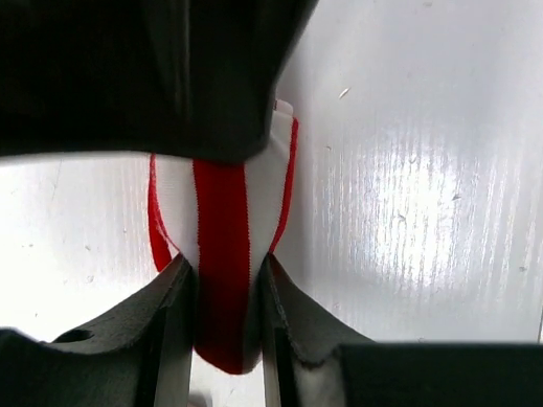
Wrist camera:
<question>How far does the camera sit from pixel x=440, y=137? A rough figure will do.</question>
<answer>6 inches.</answer>
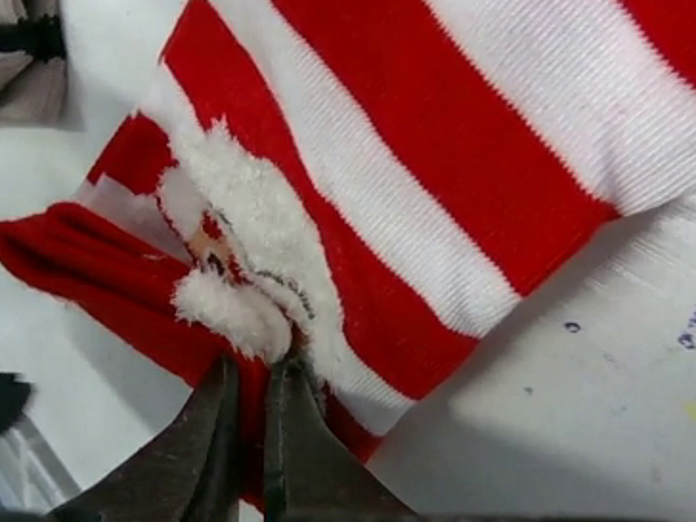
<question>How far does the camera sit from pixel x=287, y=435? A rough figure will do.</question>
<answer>4 inches.</answer>
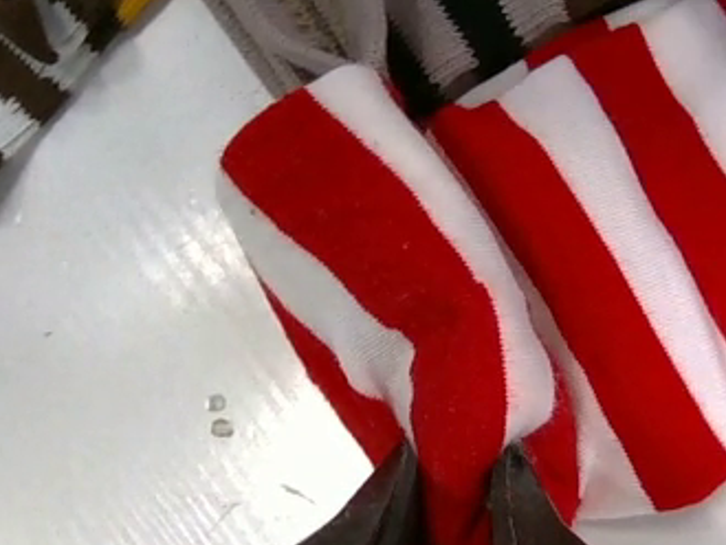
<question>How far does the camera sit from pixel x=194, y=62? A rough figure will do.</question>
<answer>8 inches.</answer>
